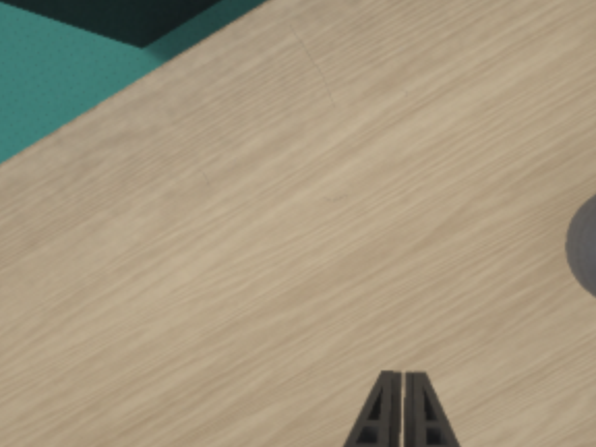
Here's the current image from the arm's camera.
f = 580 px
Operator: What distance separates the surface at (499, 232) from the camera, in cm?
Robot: 28.4 cm
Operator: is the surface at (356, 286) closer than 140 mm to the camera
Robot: no
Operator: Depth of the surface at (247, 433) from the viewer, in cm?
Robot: 33.1 cm
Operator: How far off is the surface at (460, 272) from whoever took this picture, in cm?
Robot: 29.2 cm
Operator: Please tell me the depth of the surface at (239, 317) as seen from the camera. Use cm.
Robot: 32.4 cm
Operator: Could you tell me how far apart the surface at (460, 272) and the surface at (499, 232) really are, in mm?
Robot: 29 mm
